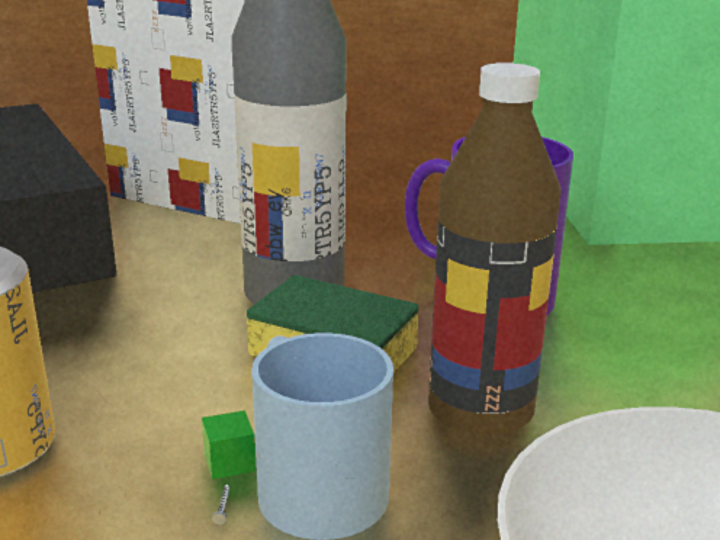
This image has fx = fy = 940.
| the spot at pixel (362, 275) to the cube at (228, 444) depth separation | 9.5 inches |
| lens-to-mug at (322, 443) distance | 17.2 inches |
| the box at (0, 190) camera distance | 27.0 inches |
| farther from lens, the spot at pixel (691, 277) or the spot at pixel (542, 3) | The spot at pixel (542, 3) |
| nearest to cam (the spot at pixel (591, 244)|the spot at pixel (669, 505)) | The spot at pixel (669, 505) |
| sensor-to-spot at pixel (208, 58) distance | 30.7 inches |
